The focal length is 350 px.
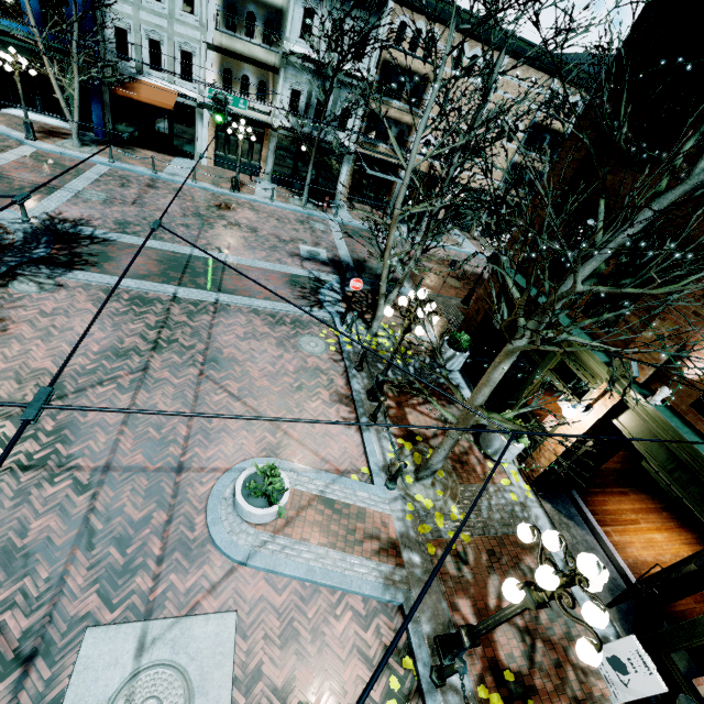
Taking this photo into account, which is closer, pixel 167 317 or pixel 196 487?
pixel 196 487

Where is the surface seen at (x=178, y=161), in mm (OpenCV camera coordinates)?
(-10782, -11877, 21906)

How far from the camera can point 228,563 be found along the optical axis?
6195mm

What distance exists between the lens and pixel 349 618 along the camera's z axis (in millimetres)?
6094

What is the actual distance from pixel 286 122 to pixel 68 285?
57.7 feet

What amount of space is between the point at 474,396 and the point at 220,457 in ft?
18.1

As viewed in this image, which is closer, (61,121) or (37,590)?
(37,590)

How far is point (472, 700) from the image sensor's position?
5.61m

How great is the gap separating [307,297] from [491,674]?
466 inches

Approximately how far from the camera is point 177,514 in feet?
21.6

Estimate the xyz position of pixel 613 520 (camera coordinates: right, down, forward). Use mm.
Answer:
(6964, 4501, 9383)

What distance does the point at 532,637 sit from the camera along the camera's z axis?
6.62 m

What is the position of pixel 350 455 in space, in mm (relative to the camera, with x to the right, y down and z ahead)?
(-41, 2579, 8734)

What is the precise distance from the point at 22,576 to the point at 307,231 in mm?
17600

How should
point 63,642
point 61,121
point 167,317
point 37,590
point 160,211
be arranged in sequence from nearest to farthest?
point 63,642, point 37,590, point 167,317, point 160,211, point 61,121

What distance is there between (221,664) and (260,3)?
89.4 ft

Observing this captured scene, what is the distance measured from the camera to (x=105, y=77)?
40.6 ft

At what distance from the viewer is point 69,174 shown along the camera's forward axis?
16281mm

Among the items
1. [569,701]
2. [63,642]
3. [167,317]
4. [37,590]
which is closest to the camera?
[63,642]

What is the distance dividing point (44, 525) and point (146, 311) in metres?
6.37

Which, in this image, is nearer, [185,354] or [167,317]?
[185,354]

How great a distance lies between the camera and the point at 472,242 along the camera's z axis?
27719mm

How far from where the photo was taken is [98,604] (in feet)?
17.4
